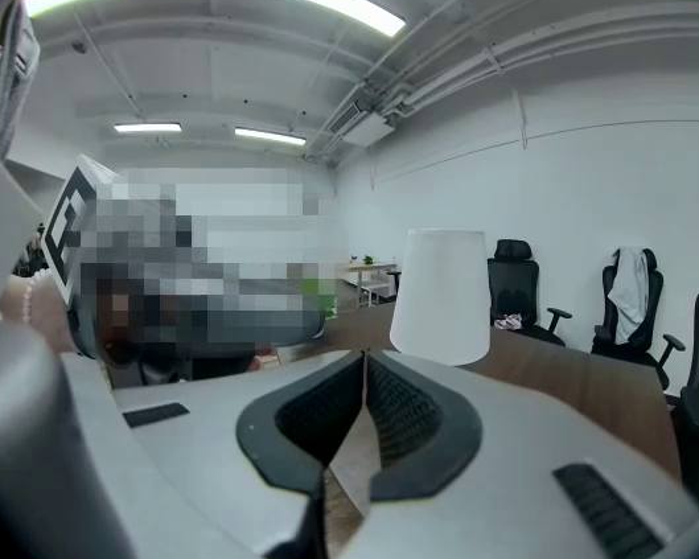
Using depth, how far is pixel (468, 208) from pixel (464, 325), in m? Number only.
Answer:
2.22
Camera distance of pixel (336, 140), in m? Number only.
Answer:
3.37
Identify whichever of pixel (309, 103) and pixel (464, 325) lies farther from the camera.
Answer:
pixel (309, 103)
